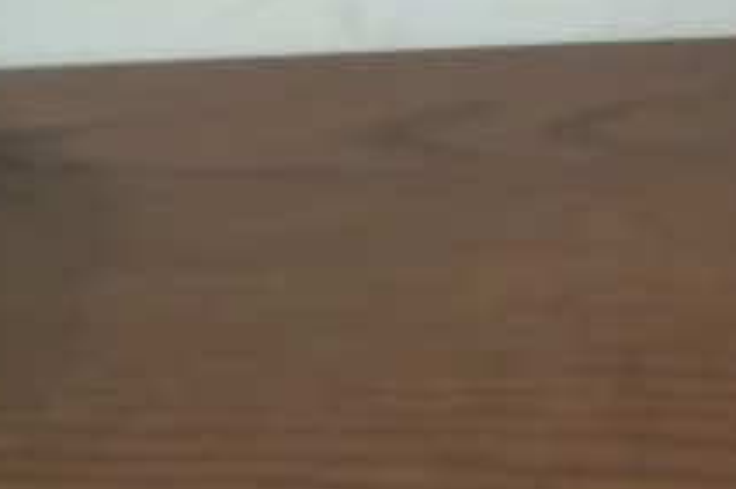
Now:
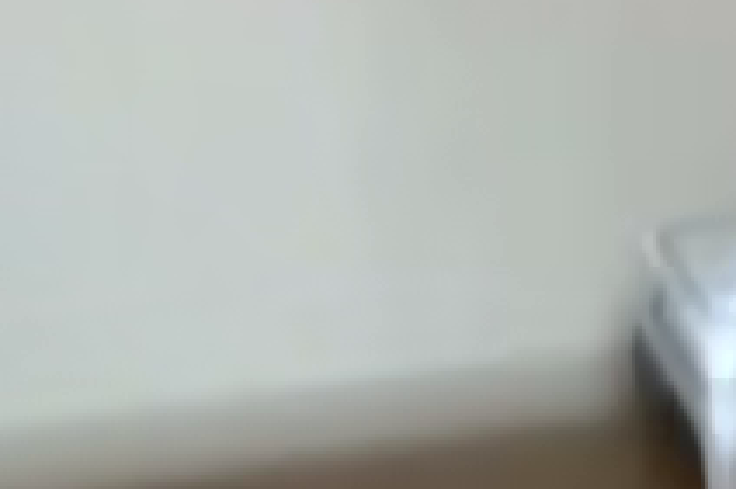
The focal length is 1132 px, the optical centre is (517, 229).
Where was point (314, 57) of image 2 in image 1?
out of view
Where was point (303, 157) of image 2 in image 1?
out of view
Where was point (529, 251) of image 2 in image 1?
out of view
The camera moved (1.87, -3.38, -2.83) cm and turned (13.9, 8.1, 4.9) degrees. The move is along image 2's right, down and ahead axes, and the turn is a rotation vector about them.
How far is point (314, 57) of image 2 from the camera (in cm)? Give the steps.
In image 1: out of view, so can't triangulate
Depth by eye: about 59.5 cm
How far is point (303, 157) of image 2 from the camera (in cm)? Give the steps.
In image 1: out of view, so can't triangulate
Depth by eye: about 60.9 cm
